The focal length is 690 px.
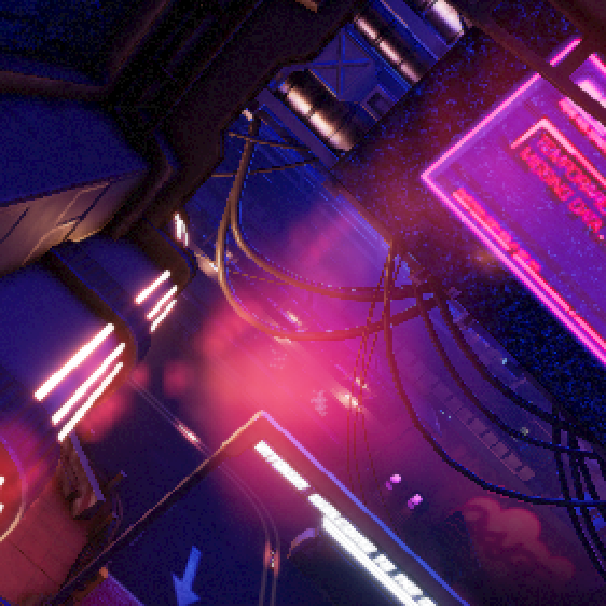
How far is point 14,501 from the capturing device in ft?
8.41

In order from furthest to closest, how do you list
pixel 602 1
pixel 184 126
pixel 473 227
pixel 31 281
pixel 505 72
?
1. pixel 473 227
2. pixel 505 72
3. pixel 184 126
4. pixel 602 1
5. pixel 31 281

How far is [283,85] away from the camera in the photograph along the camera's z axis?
12.2 meters

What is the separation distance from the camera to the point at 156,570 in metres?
18.5

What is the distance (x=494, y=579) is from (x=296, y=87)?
34096 millimetres

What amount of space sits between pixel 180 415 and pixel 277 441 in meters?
16.0

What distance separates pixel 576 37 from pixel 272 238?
984 inches

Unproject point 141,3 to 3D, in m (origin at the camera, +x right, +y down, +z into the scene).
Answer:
(-1.09, -1.94, 4.60)

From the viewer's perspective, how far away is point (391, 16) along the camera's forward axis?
38.6 feet

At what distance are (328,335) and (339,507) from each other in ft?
10.6

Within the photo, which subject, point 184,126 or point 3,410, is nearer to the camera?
point 3,410

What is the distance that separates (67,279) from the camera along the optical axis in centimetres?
424

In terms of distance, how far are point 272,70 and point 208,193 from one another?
88.5ft

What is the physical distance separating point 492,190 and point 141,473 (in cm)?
1483

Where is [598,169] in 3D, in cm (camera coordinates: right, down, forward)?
(393, -178, 1099)

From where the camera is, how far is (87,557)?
16338 millimetres

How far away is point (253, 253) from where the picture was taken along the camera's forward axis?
12932mm

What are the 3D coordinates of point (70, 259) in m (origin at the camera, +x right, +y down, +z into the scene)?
(-1.51, -0.28, 4.30)

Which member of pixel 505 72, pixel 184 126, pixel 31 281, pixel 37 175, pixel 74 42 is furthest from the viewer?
pixel 505 72

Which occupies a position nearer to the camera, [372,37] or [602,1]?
[602,1]

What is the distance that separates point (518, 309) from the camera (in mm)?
12118

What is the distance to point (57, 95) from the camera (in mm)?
4019
